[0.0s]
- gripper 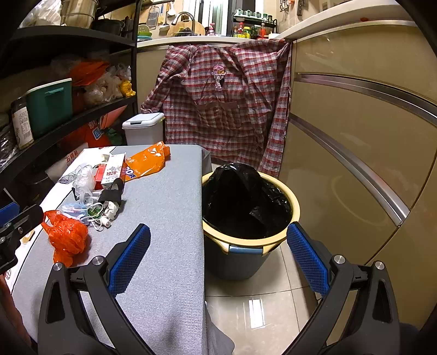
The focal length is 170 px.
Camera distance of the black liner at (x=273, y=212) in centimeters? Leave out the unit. 47.0
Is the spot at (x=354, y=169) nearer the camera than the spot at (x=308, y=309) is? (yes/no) yes
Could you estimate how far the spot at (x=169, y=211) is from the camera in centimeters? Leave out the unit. 31.7
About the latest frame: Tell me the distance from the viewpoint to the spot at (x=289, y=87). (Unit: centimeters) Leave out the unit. 56.4
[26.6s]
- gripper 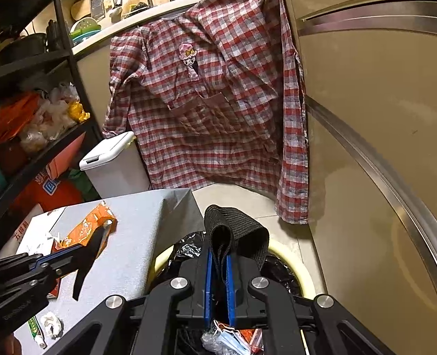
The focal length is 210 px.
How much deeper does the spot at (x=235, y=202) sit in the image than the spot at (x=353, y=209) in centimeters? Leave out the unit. 59.7
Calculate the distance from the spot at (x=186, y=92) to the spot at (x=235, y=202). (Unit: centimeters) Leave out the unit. 49.1
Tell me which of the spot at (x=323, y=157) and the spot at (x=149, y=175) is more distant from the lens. spot at (x=149, y=175)
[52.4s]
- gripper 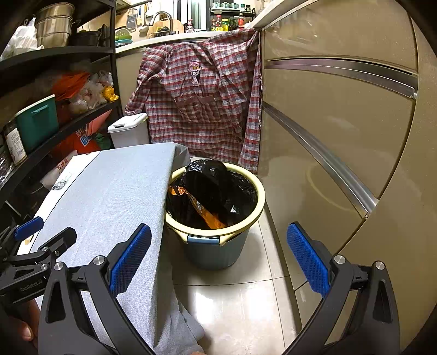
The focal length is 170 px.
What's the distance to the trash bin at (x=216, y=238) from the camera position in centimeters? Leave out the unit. 32.1
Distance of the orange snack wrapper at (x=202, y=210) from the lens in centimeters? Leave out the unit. 48.6
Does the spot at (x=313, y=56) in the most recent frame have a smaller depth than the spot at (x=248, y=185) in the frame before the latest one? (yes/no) yes
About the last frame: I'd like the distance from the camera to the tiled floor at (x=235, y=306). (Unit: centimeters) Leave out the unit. 41.2
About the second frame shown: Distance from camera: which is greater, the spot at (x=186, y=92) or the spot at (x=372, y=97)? spot at (x=186, y=92)
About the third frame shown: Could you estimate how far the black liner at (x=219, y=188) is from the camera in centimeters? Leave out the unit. 49.6
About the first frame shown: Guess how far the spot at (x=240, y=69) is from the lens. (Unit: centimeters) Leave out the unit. 69.9
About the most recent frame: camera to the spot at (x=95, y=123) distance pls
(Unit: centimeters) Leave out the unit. 69.0
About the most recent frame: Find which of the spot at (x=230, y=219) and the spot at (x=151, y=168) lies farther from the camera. spot at (x=230, y=219)
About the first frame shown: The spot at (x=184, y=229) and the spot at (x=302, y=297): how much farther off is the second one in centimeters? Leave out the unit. 12.6
